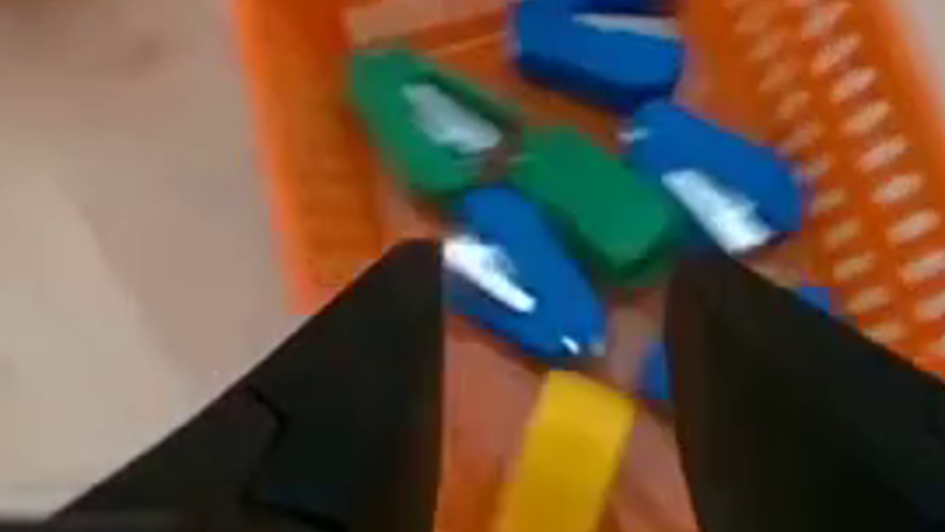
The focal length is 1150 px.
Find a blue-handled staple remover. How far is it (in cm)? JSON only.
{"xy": [593, 29], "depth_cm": 23.9}
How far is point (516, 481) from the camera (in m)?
0.205
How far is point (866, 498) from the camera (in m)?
0.065
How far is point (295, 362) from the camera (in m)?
0.079
